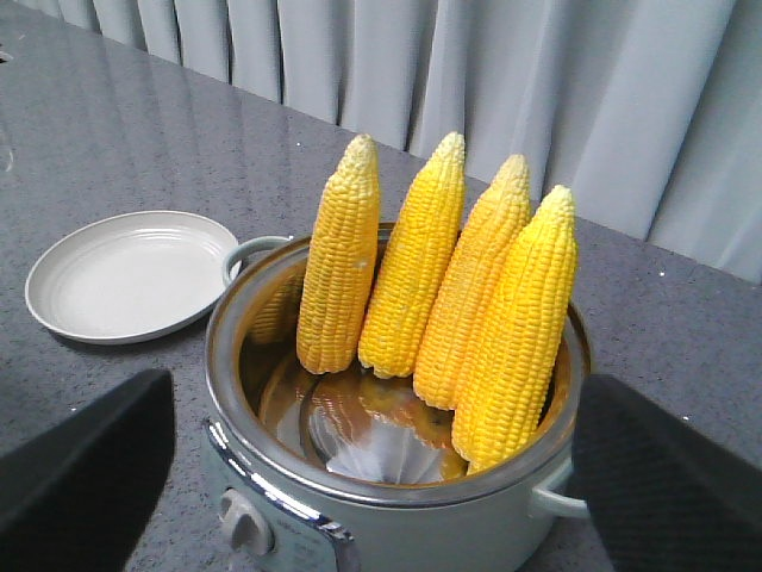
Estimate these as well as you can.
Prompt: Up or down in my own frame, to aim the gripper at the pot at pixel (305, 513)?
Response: down

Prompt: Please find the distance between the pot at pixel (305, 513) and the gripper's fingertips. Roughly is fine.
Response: ~20 centimeters

